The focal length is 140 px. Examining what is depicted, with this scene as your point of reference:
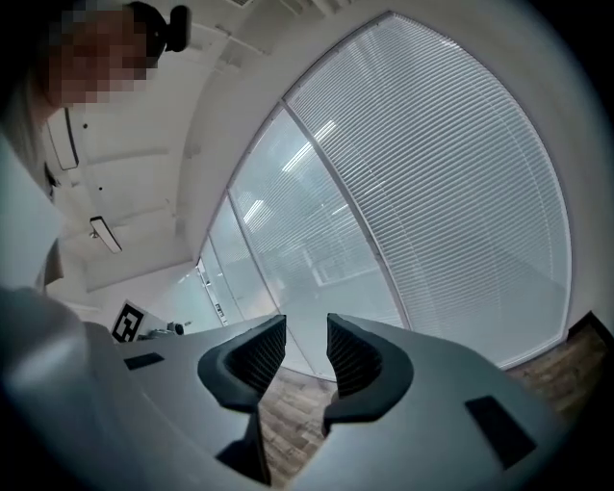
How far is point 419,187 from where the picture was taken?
554 millimetres

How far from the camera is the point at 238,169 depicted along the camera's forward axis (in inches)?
52.14

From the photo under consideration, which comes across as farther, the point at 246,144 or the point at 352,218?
the point at 246,144

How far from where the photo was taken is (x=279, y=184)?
1043 mm

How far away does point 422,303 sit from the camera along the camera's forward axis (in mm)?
640

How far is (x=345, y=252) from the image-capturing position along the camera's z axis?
0.857m

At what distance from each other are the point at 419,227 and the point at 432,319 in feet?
1.721

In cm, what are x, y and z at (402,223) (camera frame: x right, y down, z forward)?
(47.4, -10.6, 64.0)

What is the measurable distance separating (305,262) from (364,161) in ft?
2.477

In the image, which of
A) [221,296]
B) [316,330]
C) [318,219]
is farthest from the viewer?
[221,296]

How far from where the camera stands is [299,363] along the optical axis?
56.81 inches

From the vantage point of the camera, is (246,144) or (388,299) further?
(246,144)

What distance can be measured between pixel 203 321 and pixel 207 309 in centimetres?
32.5

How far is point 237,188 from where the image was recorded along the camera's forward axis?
139.2 centimetres

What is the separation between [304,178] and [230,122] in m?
0.935

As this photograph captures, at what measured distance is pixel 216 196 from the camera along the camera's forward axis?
1.693 m

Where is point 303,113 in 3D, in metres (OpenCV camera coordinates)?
(-0.020, -0.891, 0.773)

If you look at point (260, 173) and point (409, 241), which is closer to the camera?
point (409, 241)

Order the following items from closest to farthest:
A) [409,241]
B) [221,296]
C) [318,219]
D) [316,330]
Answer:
[409,241]
[318,219]
[316,330]
[221,296]

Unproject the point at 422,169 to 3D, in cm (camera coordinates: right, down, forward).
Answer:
(53.4, -34.8, 52.4)

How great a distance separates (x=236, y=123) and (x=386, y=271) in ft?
5.357

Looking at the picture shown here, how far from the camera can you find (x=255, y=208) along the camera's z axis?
1.269 meters

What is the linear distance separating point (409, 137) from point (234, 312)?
3039mm
